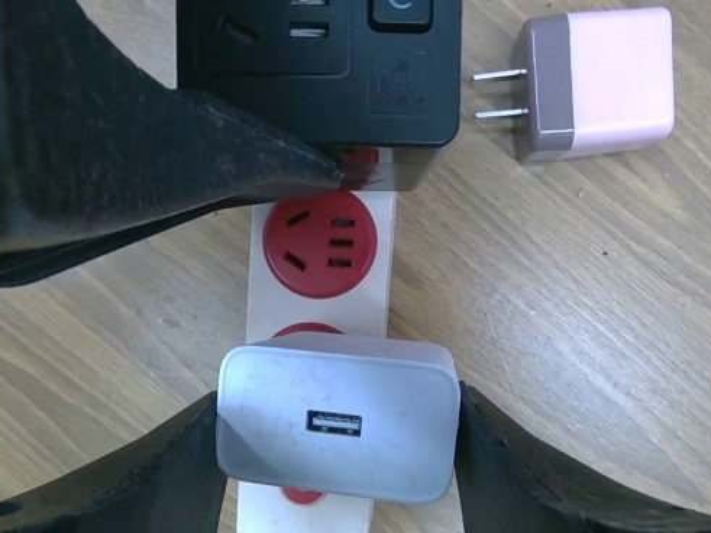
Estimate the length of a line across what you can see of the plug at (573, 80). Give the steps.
True size ≈ 4.3 cm
Edge pixels: (569, 13), (579, 156)
Size in pixels = sqrt((579 - 569)^2 + (156 - 13)^2) = 143 px
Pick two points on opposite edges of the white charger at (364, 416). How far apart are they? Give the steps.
True size ≈ 5.4 cm
Edge pixels: (218, 401), (457, 427)
Size in pixels = sqrt((457 - 218)^2 + (427 - 401)^2) = 240 px
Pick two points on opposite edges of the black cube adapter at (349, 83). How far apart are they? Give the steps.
True size ≈ 5.8 cm
Edge pixels: (178, 83), (459, 83)
Size in pixels = 459 - 178 = 281 px
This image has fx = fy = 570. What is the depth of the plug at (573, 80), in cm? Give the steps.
Depth = focal length * true size / size in pixels = 570 * 4.3 / 143 = 17.1 cm
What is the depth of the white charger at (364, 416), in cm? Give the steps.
Depth = focal length * true size / size in pixels = 570 * 5.4 / 240 = 12.8 cm
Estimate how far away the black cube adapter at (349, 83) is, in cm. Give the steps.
Depth = focal length * true size / size in pixels = 570 * 5.8 / 281 = 11.8 cm
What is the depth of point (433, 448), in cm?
12.6
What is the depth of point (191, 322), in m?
0.221
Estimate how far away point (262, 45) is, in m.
0.116
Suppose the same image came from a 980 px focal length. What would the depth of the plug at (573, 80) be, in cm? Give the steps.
Depth = focal length * true size / size in pixels = 980 * 4.3 / 143 = 29.5 cm
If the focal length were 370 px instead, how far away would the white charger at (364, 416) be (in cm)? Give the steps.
Depth = focal length * true size / size in pixels = 370 * 5.4 / 240 = 8.3 cm
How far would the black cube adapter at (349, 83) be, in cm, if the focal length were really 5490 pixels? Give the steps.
Depth = focal length * true size / size in pixels = 5490 * 5.8 / 281 = 113.3 cm
